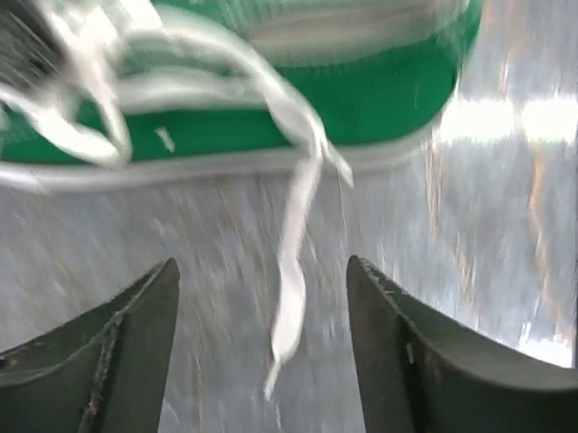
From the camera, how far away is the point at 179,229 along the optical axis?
22.4 cm

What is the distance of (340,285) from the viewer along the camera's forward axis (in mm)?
217

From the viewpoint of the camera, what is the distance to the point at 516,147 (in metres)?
0.21

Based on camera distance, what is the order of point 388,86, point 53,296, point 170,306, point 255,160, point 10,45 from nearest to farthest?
point 10,45
point 170,306
point 388,86
point 255,160
point 53,296

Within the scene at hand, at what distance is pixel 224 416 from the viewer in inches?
8.63

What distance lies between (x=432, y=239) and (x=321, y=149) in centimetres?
6.5

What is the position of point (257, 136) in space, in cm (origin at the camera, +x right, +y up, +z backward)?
(-1.2, 3.0, -18.8)

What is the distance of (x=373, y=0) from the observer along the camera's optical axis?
158mm

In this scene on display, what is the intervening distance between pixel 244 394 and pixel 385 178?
114 mm

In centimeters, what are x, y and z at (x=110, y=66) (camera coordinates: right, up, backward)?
(-6.0, 5.1, -16.3)

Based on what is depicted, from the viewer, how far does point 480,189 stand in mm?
213

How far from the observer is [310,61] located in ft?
0.57

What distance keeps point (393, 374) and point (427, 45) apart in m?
0.10

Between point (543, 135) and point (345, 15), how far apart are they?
0.348 feet

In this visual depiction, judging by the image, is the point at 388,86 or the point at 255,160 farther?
the point at 255,160

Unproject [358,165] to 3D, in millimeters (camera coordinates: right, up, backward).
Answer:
(30, 22, -218)

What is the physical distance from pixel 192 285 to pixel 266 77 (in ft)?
0.33

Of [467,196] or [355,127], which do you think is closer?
[355,127]

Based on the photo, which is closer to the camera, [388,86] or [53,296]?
[388,86]

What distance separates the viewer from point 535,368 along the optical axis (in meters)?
0.08

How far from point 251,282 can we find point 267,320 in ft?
0.06

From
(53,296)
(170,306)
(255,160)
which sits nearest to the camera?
(170,306)

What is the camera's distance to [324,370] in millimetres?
216
